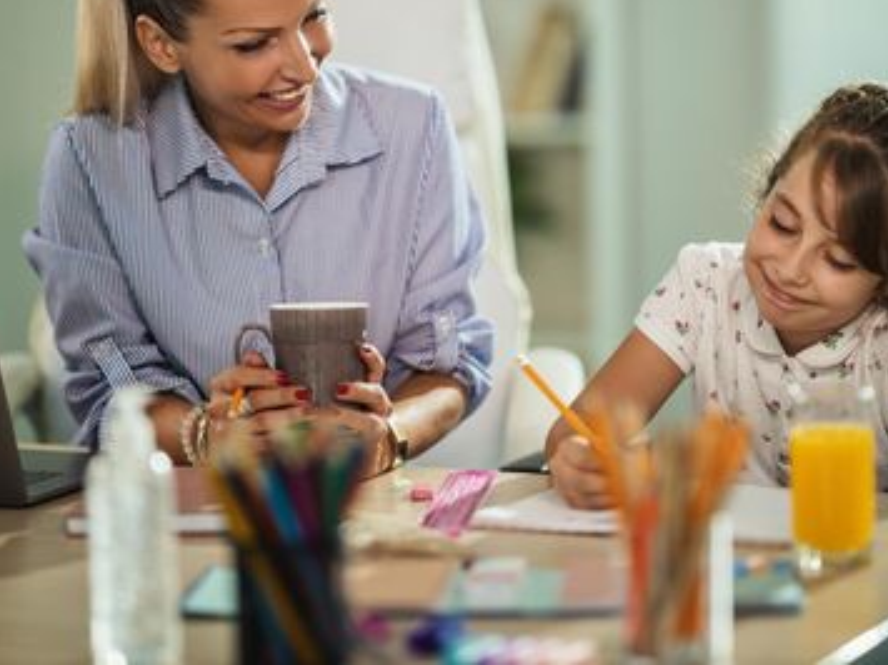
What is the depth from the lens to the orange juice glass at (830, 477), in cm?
197.0
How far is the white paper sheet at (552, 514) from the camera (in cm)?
211.4
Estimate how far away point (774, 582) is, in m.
1.865
